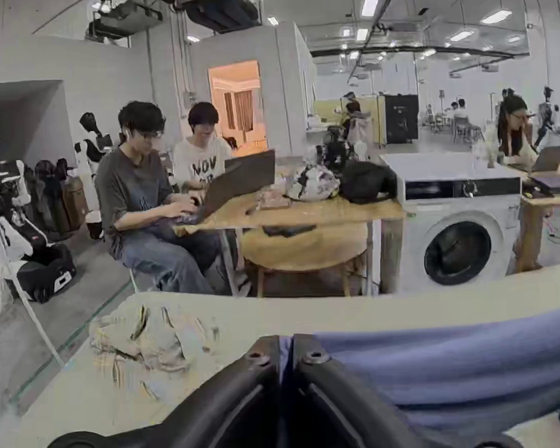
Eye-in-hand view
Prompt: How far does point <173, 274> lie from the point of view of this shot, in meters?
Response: 1.29m

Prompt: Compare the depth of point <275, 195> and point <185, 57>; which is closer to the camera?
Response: Point <275, 195>

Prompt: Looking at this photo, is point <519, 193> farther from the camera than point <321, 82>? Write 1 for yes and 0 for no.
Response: 0

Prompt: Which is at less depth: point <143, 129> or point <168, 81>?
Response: Point <143, 129>

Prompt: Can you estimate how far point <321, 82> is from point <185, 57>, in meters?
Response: 3.57m

